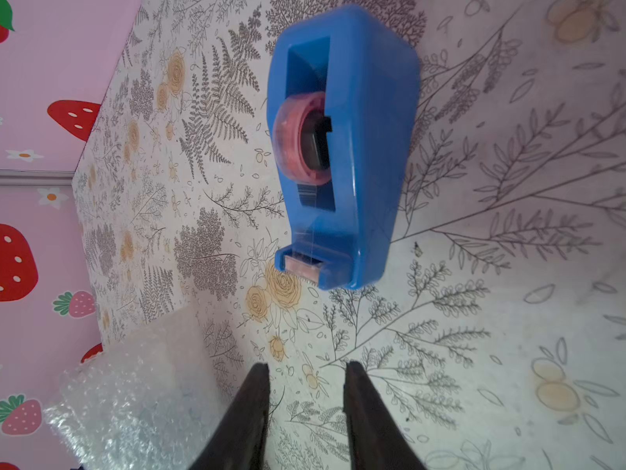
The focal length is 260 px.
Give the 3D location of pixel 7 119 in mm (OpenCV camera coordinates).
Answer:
(-583, -205, 477)

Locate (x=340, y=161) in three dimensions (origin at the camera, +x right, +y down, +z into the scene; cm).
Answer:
(1.1, -2.9, 11.2)

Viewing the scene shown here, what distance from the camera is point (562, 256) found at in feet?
0.34

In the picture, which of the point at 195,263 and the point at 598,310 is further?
the point at 195,263

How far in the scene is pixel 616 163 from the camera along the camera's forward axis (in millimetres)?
93

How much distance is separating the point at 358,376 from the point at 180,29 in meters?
0.33

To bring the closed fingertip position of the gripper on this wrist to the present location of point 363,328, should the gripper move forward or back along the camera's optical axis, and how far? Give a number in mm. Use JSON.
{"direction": "forward", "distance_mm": 69}

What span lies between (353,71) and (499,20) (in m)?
0.07

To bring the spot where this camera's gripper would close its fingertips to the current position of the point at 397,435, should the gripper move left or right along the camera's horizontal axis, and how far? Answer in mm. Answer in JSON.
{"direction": "right", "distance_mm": 23}

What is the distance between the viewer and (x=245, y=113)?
21.1cm

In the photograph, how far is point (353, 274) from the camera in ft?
0.44

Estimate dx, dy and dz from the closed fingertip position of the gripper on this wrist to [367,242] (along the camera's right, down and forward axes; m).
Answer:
(0.028, -0.046, 0.032)

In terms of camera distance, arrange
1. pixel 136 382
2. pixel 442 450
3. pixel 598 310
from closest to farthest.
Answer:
pixel 598 310, pixel 442 450, pixel 136 382

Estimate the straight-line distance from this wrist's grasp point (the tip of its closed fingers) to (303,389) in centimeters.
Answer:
12.6

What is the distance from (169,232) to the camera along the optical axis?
1.075ft

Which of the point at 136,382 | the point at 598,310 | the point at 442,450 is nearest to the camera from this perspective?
the point at 598,310

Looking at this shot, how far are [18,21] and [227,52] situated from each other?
1.159ft

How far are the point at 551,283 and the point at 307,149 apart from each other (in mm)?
110

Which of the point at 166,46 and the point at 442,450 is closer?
the point at 442,450

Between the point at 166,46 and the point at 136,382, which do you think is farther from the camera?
the point at 166,46

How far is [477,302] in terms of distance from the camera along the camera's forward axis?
0.12 m

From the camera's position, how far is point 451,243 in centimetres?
12.8

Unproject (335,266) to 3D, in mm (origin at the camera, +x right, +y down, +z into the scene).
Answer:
(10, 14, 126)

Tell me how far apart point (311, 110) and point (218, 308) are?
0.23m

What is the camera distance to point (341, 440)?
0.616 ft

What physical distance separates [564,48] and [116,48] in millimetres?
535

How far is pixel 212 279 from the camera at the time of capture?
274 mm
